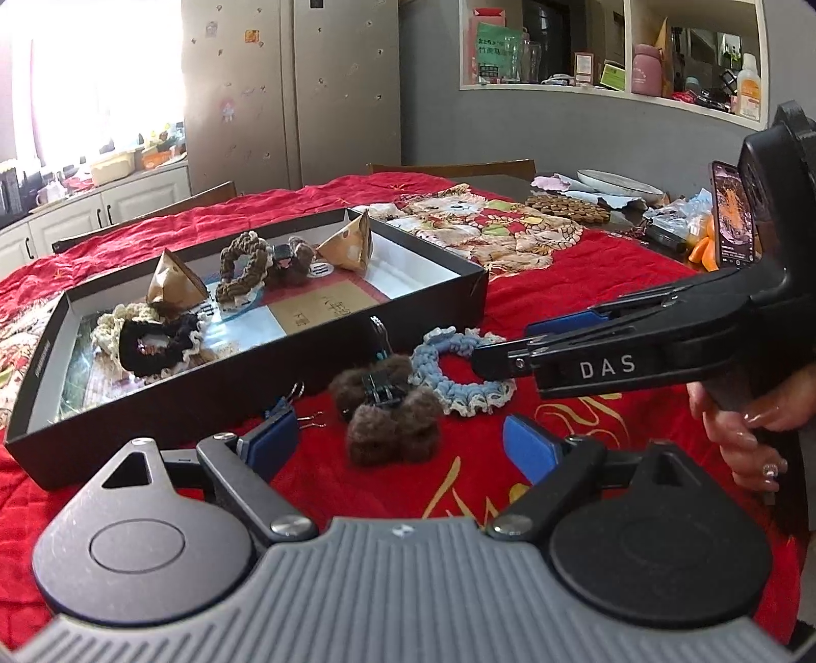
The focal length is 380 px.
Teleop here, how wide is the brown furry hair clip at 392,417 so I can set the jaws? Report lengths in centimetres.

4.2

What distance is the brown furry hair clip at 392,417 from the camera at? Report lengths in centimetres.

15.9

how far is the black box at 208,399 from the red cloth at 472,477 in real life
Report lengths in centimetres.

13.2

